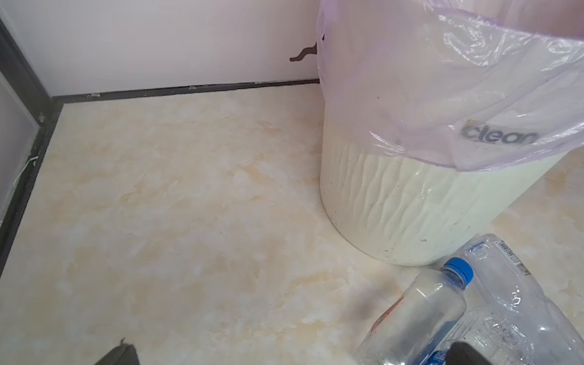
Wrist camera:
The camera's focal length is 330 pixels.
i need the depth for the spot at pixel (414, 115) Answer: The camera is 0.225 m from the spot at pixel (414, 115).
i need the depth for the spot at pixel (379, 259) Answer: The camera is 0.418 m from the spot at pixel (379, 259).
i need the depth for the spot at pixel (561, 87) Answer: The camera is 0.185 m from the spot at pixel (561, 87).
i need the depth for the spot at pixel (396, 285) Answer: The camera is 0.402 m from the spot at pixel (396, 285).
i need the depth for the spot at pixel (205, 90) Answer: The camera is 0.612 m from the spot at pixel (205, 90).
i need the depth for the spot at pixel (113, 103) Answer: The camera is 0.561 m from the spot at pixel (113, 103).
